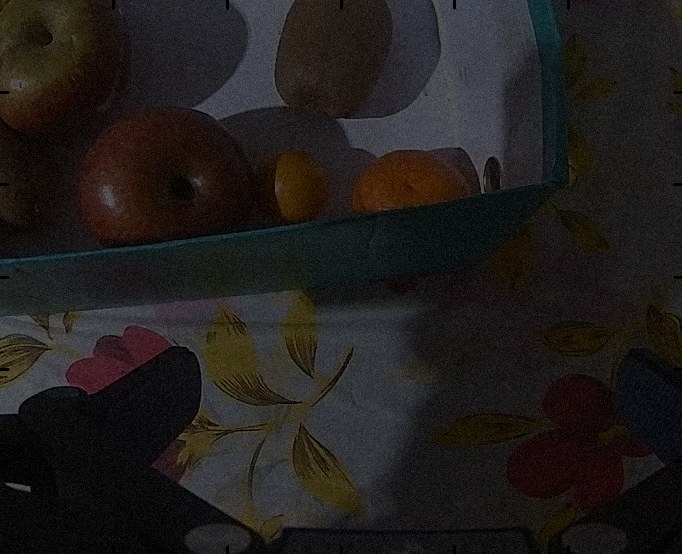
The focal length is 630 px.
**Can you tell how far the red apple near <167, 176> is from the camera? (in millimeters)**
225

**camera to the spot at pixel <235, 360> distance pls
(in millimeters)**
266

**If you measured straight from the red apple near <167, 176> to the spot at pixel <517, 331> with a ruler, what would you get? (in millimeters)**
158

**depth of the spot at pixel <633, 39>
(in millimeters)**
295

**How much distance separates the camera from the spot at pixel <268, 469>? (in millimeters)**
259

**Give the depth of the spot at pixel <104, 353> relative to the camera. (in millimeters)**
265

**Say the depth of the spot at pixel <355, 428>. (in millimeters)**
262

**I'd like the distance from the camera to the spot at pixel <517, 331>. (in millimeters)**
270

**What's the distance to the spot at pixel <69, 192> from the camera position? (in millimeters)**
270

